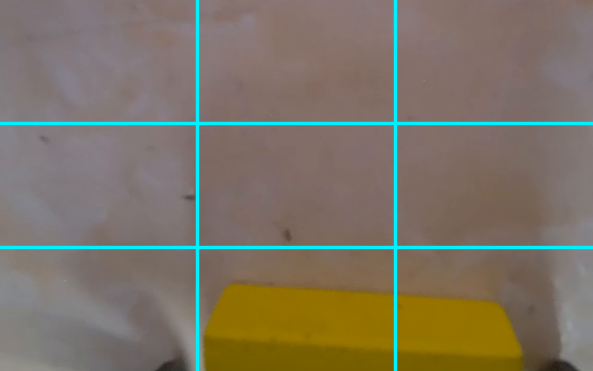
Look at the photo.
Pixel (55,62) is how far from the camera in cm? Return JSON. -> {"answer_cm": 8.1}
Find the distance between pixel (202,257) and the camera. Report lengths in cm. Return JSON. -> {"answer_cm": 9.2}
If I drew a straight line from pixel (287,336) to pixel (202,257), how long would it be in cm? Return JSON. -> {"answer_cm": 2.5}
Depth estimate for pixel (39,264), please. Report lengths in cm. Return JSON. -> {"answer_cm": 9.9}
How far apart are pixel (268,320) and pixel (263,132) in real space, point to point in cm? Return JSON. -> {"answer_cm": 3.5}
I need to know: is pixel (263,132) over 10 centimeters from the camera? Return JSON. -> {"answer": false}
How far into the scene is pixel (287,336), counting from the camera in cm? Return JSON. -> {"answer_cm": 8.1}
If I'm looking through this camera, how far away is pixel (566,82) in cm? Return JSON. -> {"answer_cm": 6.6}
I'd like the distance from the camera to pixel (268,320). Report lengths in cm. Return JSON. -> {"answer_cm": 8.4}
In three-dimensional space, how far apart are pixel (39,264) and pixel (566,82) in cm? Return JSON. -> {"answer_cm": 11.3}
